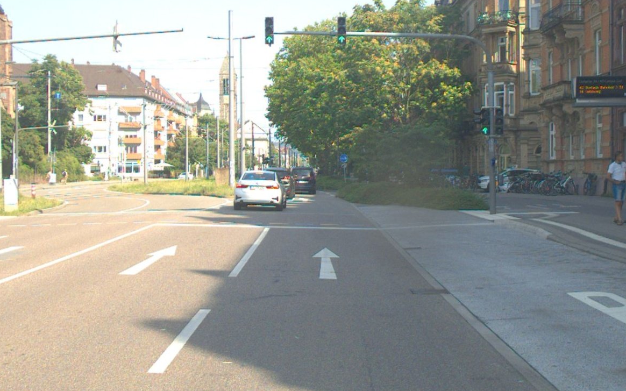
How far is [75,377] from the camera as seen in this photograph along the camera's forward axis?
6.56 meters

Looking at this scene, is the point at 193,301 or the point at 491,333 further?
the point at 193,301

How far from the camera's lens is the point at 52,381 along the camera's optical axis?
6.31 metres

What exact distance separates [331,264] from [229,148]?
34905 millimetres

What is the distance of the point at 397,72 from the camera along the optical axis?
6560 centimetres

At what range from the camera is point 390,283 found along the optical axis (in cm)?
1219

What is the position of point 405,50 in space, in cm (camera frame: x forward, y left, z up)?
(6597, -704, 1057)

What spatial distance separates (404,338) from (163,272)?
220 inches

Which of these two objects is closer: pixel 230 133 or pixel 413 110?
pixel 230 133

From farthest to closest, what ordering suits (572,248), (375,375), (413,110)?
(413,110)
(572,248)
(375,375)

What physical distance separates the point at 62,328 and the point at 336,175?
6110 cm

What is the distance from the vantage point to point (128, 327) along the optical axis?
27.6 feet

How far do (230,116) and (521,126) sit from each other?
2541cm

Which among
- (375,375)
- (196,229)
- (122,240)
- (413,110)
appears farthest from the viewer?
(413,110)

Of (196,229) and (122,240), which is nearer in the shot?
(122,240)

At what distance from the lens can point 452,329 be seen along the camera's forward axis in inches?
341

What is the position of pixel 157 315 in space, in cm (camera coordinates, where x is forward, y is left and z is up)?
(925, 164, -122)

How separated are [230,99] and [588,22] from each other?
1938cm

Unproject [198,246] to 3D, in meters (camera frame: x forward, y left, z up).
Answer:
(17.06, 2.24, -0.95)

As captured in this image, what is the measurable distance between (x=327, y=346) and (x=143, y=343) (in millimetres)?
1636

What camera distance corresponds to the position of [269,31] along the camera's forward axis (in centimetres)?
2697

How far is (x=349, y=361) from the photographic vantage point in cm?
718

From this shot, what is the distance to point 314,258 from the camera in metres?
15.1
